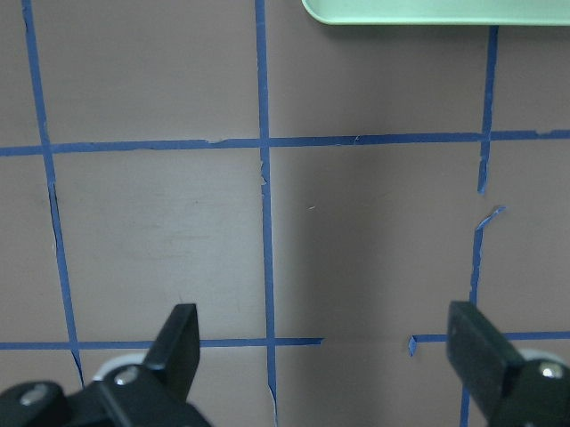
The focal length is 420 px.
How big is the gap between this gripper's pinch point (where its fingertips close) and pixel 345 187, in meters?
0.311

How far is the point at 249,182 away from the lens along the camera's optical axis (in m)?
0.458

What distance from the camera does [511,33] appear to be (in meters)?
0.424

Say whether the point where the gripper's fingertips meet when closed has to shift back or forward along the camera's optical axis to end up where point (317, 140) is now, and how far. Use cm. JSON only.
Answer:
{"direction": "forward", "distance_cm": 28.9}

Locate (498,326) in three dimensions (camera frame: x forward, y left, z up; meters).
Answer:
(0.494, -0.245, -0.137)

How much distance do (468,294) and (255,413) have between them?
0.297 metres

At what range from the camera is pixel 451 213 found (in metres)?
0.465

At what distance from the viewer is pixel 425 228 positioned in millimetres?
469

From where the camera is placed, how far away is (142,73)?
0.435 meters

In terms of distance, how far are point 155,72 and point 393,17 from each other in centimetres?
25.0

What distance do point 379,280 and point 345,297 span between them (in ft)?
0.147

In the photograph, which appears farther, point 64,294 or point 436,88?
point 64,294

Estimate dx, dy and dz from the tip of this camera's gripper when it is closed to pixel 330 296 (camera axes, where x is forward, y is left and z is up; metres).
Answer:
(0.327, -0.033, -0.060)

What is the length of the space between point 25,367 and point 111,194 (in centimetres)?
25.1

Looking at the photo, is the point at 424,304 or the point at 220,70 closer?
the point at 220,70

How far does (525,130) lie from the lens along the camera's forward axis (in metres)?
0.445

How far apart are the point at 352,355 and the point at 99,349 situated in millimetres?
305

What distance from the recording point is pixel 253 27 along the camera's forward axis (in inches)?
16.73

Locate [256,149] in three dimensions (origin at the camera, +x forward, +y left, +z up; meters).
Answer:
(0.450, 0.038, 0.068)

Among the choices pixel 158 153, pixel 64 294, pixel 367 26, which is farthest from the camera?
pixel 64 294

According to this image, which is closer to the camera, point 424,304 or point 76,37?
point 76,37

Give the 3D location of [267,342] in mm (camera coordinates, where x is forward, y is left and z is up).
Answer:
(499, 30, -157)

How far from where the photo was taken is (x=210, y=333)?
49.5 cm

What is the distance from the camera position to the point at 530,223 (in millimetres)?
467

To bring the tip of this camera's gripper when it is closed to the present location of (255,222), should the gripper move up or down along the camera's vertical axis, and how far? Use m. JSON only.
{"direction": "up", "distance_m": 0.026}

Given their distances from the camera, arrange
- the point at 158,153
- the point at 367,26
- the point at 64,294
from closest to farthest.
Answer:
1. the point at 367,26
2. the point at 158,153
3. the point at 64,294

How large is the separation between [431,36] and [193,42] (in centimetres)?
24.4
